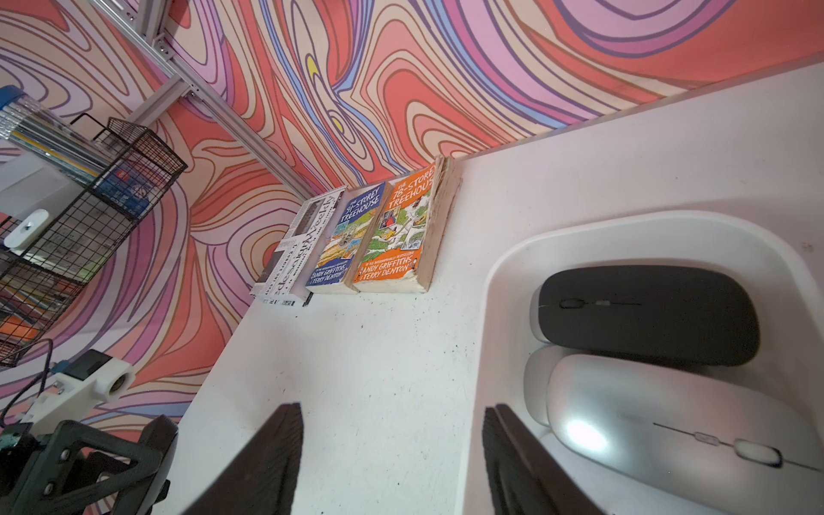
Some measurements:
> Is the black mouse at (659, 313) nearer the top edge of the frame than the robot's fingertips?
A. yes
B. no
A. yes
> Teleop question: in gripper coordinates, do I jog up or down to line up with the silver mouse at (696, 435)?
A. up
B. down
B. down
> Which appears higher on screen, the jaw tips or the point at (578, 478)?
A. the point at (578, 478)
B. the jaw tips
B. the jaw tips
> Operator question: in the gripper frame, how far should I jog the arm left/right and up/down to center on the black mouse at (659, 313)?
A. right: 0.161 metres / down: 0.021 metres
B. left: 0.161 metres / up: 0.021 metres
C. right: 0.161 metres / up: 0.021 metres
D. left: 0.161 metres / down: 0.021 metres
A. right: 0.161 metres / down: 0.021 metres
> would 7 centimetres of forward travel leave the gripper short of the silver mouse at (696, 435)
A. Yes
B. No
B. No
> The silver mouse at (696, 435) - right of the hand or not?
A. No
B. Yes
B. Yes
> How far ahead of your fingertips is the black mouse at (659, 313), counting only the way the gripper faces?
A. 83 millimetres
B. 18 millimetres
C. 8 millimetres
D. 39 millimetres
A. 83 millimetres
